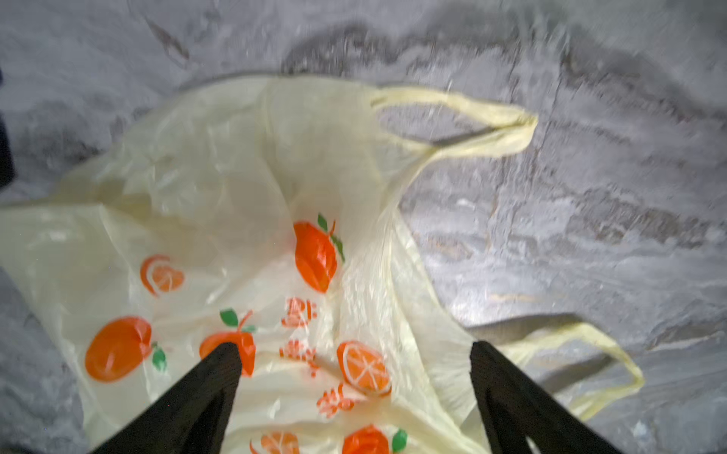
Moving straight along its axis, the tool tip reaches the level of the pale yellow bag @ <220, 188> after 12.3 cm.
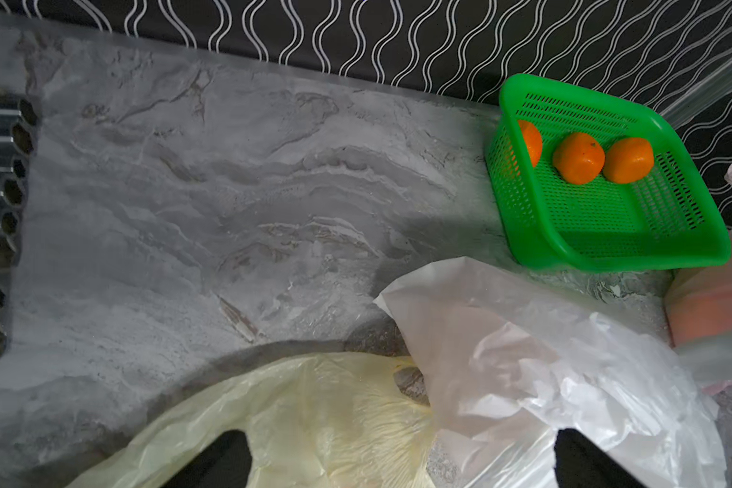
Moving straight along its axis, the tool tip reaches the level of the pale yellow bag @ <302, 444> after 10.6 cm.
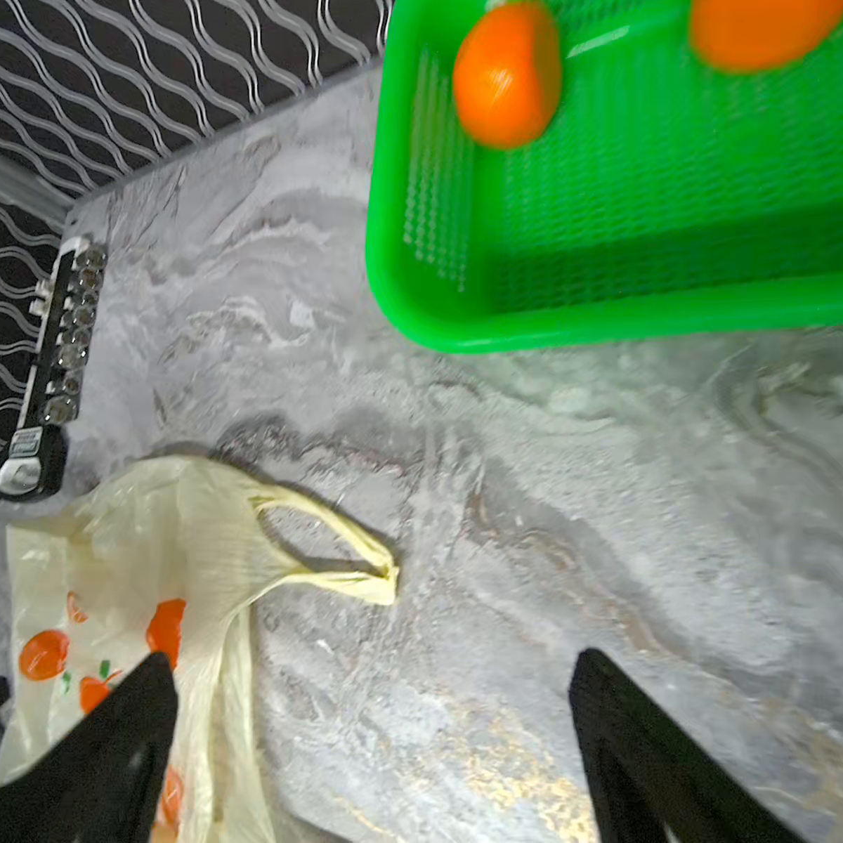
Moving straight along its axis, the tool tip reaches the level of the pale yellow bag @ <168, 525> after 25.2 cm.
